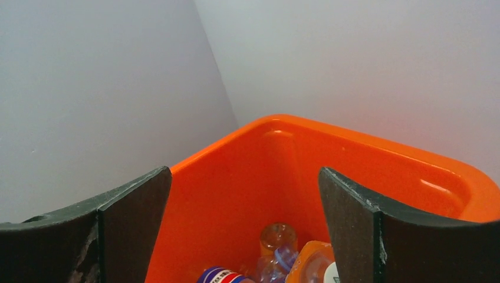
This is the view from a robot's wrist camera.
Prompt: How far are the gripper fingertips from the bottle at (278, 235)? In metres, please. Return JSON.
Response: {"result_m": 0.313}

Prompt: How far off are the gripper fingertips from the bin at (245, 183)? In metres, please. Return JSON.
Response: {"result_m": 0.261}

